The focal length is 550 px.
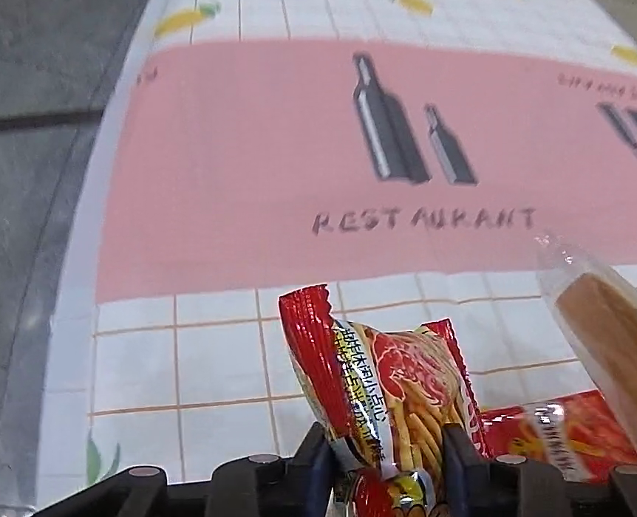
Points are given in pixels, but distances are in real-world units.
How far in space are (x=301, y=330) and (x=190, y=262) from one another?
209 millimetres

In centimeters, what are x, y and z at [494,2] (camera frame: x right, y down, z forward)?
(21.6, -33.9, 63.8)

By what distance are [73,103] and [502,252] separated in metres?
1.012

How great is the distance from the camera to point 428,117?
44.8cm

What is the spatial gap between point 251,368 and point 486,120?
0.303m

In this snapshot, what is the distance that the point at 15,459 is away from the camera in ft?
1.999

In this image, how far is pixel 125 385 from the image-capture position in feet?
0.918

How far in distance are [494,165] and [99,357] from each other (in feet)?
1.045

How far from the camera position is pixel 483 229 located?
1.217 ft

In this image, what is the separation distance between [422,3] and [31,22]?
1221 mm

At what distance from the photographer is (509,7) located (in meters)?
0.634

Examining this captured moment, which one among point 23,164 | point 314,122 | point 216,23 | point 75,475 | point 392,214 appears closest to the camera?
point 75,475

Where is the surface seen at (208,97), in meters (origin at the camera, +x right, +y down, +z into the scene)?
(-0.094, -0.134, 0.441)

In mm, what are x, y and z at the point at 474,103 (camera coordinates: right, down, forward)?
(137, -143, 471)

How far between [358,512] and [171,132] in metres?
0.351

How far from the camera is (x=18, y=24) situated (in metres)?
1.289

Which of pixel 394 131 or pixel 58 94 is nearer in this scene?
pixel 394 131

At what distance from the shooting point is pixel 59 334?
298 mm

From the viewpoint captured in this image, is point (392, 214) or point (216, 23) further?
point (216, 23)

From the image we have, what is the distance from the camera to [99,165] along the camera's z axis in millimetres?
392

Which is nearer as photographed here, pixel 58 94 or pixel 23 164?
pixel 23 164

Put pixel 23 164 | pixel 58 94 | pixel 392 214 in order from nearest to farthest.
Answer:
pixel 392 214 < pixel 23 164 < pixel 58 94

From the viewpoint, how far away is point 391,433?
0.405 ft
